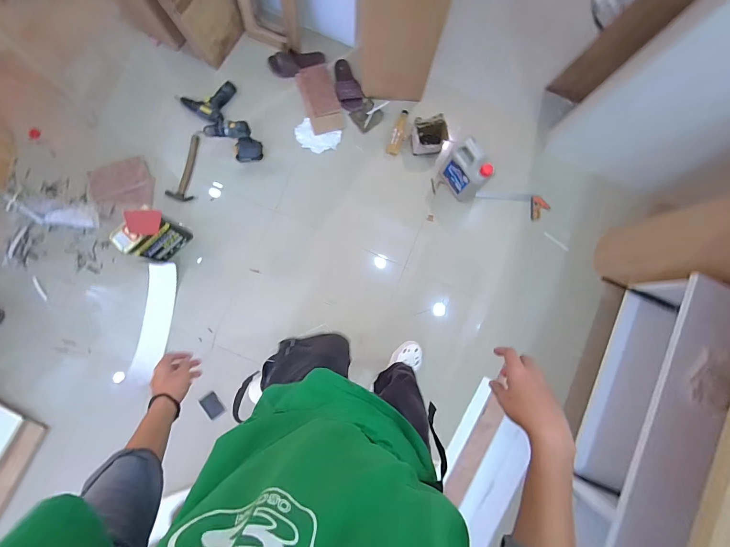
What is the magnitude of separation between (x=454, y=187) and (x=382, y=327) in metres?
0.676

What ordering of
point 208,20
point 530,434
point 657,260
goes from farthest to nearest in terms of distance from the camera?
point 208,20, point 657,260, point 530,434

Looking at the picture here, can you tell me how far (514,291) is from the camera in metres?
1.757

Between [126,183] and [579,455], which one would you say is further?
[126,183]

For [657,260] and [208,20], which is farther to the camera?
[208,20]

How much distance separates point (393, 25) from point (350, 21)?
0.212m

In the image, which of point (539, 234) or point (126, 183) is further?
point (539, 234)

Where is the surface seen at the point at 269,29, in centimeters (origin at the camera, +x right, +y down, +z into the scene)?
(-42.0, -106.8, 142.5)

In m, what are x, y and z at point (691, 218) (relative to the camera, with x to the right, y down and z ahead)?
(1.065, -0.179, 1.062)

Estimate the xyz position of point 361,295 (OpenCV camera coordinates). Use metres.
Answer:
(-0.014, 0.099, 1.442)

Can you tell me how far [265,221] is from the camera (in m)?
1.393

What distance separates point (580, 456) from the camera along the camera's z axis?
119.2cm

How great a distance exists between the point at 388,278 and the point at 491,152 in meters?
0.746

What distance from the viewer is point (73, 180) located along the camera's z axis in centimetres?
141.1

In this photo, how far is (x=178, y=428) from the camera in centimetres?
122.8

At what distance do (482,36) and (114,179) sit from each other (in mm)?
1778

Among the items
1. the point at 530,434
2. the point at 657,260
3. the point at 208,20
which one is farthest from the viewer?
the point at 208,20

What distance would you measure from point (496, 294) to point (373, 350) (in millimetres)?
867

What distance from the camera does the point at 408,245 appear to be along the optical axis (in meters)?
1.433

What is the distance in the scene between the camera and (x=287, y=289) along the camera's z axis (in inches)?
55.36

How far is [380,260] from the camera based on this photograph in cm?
144.7

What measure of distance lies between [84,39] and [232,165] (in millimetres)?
796

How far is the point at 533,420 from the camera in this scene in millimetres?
392
